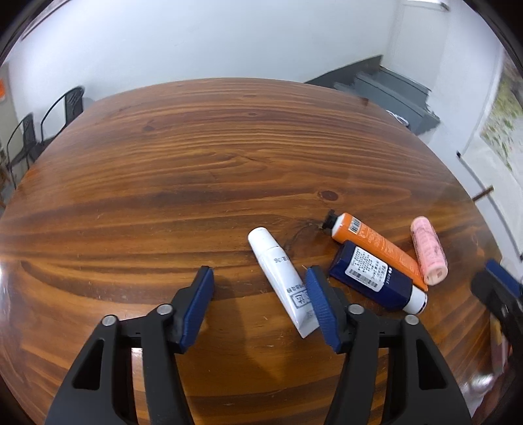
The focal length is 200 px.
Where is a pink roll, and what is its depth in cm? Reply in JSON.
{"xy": [428, 252], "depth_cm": 12.1}
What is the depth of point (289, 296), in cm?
11.2
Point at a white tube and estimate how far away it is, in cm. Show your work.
Pixel: (281, 278)
Edges: (272, 287), (297, 272)
Span in pixels = √((297 − 272)² + (287 − 272)²) = 29 px
Physical span ≈ 1.8 cm
Depth = focal length × physical span ÷ span in pixels = 200 × 1.8 ÷ 29 = 12.4 cm
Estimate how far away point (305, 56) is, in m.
1.25
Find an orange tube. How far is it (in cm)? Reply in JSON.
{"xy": [376, 242], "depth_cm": 13.6}
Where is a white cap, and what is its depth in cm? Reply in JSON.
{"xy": [416, 300], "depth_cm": 10.8}
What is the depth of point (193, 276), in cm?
13.0
